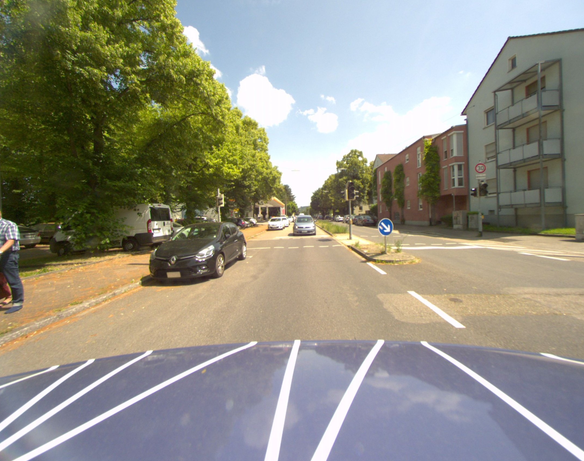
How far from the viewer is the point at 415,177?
26.8 metres

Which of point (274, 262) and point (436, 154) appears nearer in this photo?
point (274, 262)

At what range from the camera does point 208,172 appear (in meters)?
18.3

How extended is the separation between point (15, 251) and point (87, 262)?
5.67 metres

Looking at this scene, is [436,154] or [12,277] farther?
[436,154]

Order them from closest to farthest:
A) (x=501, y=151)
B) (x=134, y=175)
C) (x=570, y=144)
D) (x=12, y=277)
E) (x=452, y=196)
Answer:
(x=12, y=277), (x=134, y=175), (x=570, y=144), (x=501, y=151), (x=452, y=196)

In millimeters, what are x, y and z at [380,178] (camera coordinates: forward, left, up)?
(38743, -14317, 8296)

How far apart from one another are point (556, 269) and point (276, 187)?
30775 mm

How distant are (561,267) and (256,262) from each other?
949 centimetres

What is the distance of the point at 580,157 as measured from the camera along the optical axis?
1254 cm

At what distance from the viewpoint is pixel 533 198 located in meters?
14.0

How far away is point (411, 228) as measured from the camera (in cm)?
2529

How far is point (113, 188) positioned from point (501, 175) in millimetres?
23716

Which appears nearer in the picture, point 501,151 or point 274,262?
point 274,262

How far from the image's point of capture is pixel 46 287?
6279 mm

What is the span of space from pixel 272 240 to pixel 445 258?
10.9 m

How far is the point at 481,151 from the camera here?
19516 mm

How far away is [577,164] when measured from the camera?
12697mm

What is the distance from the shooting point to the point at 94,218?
955 centimetres

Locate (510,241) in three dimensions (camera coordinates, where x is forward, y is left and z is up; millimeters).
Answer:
(12822, -11604, -553)

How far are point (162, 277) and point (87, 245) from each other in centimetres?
598

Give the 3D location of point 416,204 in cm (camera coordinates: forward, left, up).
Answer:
(2711, -1393, 294)

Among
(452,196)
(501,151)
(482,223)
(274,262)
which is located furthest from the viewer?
(452,196)
